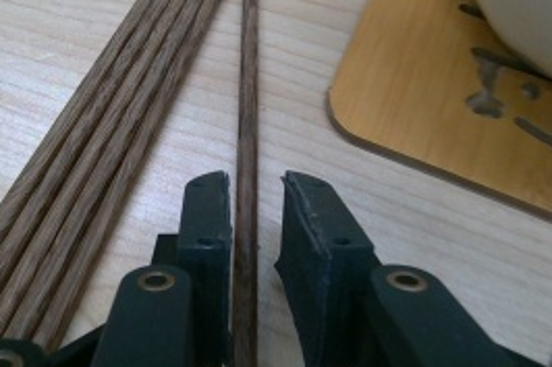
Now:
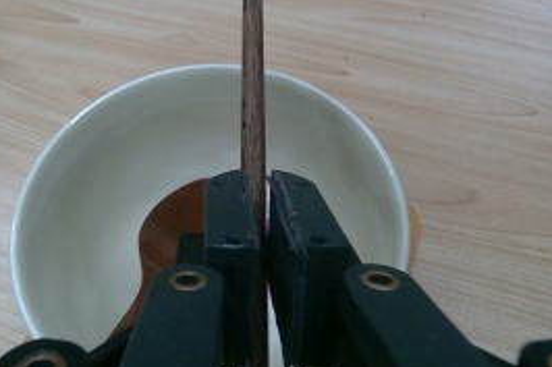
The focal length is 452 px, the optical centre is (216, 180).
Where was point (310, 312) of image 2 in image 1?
on the gripper
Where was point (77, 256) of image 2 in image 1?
out of view
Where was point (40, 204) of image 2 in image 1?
out of view
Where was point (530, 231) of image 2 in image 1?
out of view
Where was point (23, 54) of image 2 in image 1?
out of view
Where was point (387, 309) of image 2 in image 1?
on the gripper
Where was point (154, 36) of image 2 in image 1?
out of view
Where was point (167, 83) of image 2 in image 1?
out of view
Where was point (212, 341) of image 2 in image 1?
on the gripper
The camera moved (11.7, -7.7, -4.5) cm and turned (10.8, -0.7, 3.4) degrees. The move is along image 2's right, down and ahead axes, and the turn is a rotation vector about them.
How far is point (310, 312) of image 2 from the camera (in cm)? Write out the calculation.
Same point in image 1: it moves with the camera, so can't triangulate
Depth by eye ≈ 7.6 cm
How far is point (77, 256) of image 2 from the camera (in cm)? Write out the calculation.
Same point in image 1: out of view, so can't triangulate
Depth by eye ≈ 16.2 cm
